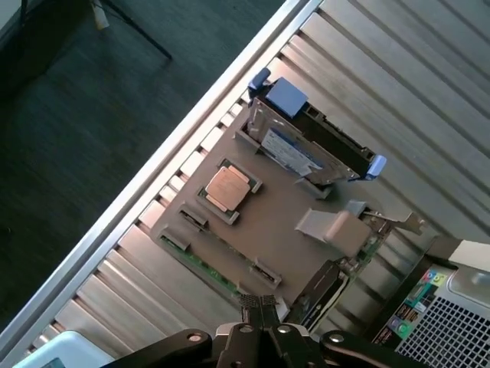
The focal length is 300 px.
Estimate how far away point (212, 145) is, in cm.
38.1
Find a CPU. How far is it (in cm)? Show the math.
Position in the image: (228, 188)
Endpoints: (212, 178), (240, 201)
Size in pixels = √((240 − 212)² + (201 − 178)²) = 36 px
Physical size ≈ 4.3 cm
Depth = focal length × physical size ÷ size in pixels = 300 × 4.3 ÷ 36 = 35.8 cm
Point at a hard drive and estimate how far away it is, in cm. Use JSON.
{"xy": [295, 149], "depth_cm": 27.2}
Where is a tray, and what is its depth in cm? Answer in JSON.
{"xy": [268, 237], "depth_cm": 37.1}
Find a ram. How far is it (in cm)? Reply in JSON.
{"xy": [200, 267], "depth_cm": 34.4}
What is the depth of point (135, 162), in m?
1.22
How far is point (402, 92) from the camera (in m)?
0.39
